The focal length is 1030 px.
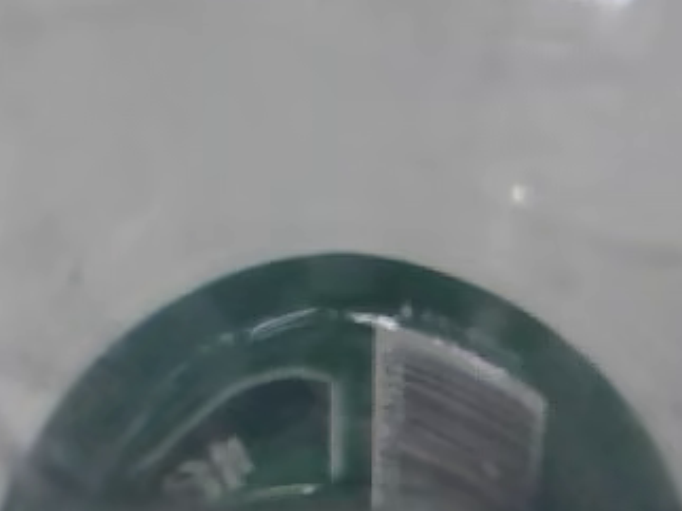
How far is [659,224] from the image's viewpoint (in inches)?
16.39

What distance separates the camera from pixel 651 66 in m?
0.400

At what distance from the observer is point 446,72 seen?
41.0 cm

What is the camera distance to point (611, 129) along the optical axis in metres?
0.410

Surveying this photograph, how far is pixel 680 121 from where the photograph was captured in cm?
40.4
